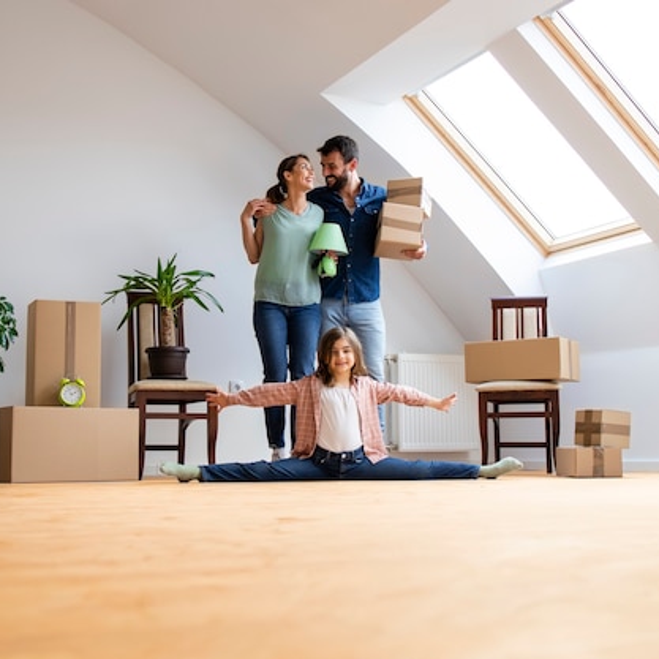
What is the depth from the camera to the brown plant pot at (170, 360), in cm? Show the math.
Edges: (146, 351), (189, 351)
Real size across the view ~ 19.4 cm
Size in pixels = 189 - 146 = 43 px
Focal length ~ 1000 px
Depth = focal length * real size / size in pixels = 1000 * 19.4 / 43 = 451.2 cm
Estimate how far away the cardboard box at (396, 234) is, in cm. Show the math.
Edges: (399, 203), (399, 259)
Real size across the view ~ 22.2 cm
Size in pixels = 259 - 203 = 56 px
Depth = focal length * real size / size in pixels = 1000 * 22.2 / 56 = 396.4 cm
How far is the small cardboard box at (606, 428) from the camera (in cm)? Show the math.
Edges: (574, 428), (630, 428)
Real size across the view ~ 22.8 cm
Size in pixels = 630 - 574 = 56 px
Depth = focal length * real size / size in pixels = 1000 * 22.8 / 56 = 407.1 cm
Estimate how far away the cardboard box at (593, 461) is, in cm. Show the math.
Edges: (555, 461), (622, 461)
Real size across the view ~ 26.7 cm
Size in pixels = 622 - 555 = 67 px
Depth = focal length * real size / size in pixels = 1000 * 26.7 / 67 = 398.5 cm
